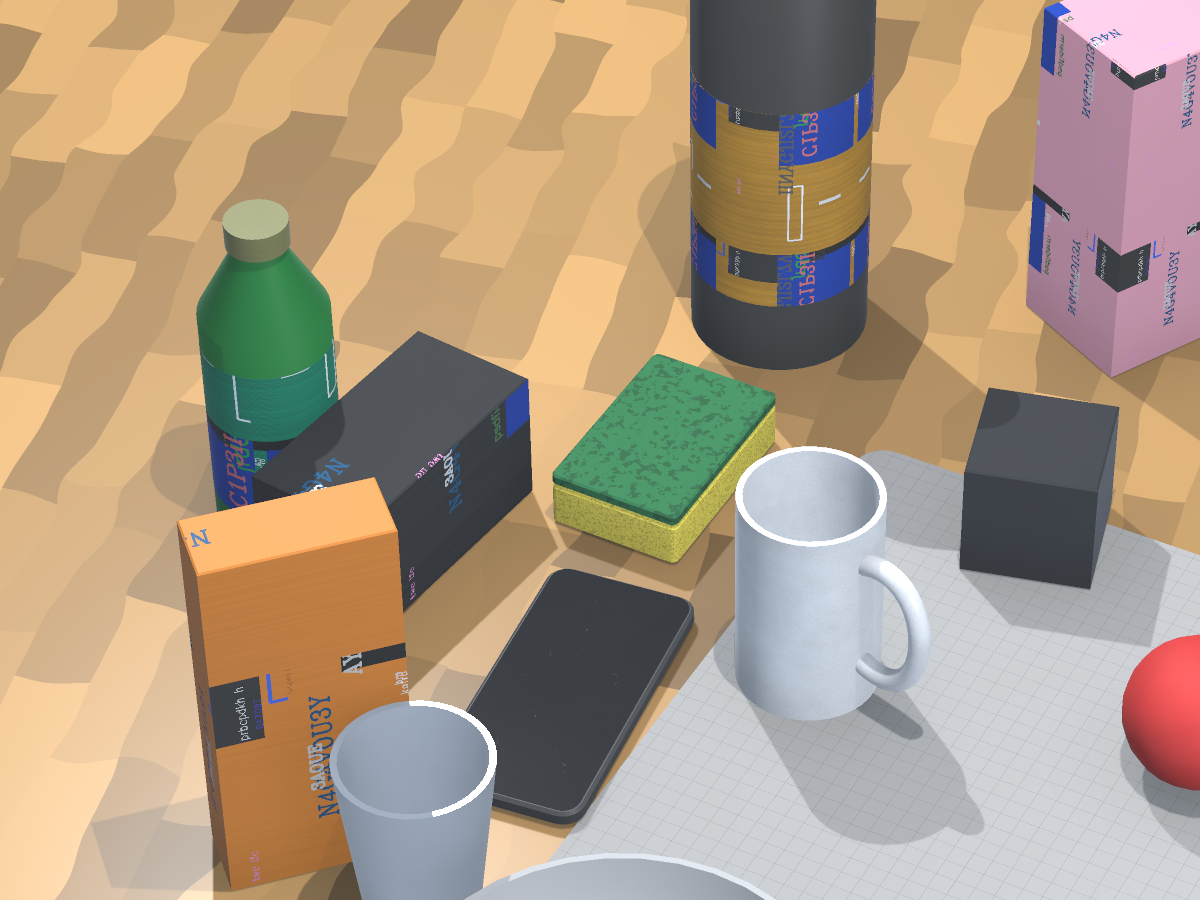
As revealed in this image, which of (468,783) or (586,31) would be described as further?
(586,31)

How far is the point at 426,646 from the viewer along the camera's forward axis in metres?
1.90

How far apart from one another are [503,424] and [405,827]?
29.2 centimetres

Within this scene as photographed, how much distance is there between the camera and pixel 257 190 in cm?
216.4

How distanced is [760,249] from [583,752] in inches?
11.65

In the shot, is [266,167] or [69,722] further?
[266,167]

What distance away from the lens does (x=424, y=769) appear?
175.7 centimetres

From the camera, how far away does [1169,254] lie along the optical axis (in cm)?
200.6

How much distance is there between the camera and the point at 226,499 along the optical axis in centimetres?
195.1

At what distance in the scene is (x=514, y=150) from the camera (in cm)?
218.7

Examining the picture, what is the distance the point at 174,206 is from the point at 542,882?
0.57 metres

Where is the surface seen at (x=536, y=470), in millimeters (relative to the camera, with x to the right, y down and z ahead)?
(-30, 10, 1991)

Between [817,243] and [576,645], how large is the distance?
9.77 inches

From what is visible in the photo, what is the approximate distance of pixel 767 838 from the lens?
1802mm

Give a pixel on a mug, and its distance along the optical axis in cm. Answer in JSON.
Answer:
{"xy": [817, 586], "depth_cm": 180.3}

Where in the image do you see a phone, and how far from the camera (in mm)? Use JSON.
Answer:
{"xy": [574, 688], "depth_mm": 1863}

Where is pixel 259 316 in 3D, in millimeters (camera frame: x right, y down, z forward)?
(-154, -60, 1875)

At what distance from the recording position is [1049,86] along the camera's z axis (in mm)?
1984

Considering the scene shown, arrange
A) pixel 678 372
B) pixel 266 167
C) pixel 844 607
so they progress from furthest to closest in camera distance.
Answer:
pixel 266 167
pixel 678 372
pixel 844 607
